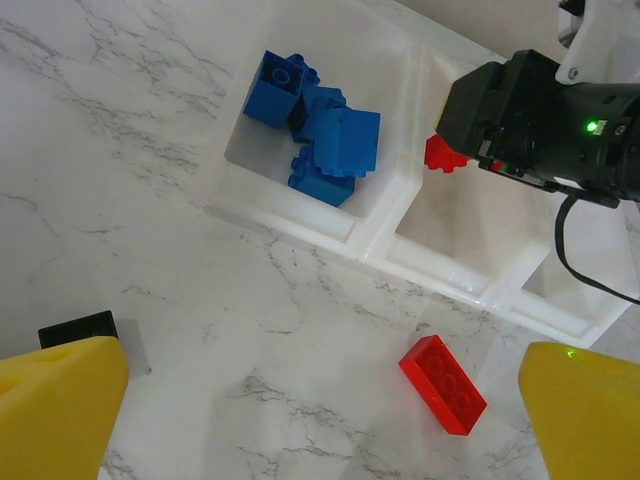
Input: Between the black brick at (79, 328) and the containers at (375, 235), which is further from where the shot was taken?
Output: containers
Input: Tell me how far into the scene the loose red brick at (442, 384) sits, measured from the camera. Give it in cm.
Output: 27.8
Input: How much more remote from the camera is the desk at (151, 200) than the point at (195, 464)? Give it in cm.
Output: 4.1
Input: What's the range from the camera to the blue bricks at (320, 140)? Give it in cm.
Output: 26.2
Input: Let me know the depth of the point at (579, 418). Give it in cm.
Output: 7.5
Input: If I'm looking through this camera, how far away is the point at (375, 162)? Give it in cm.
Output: 26.4
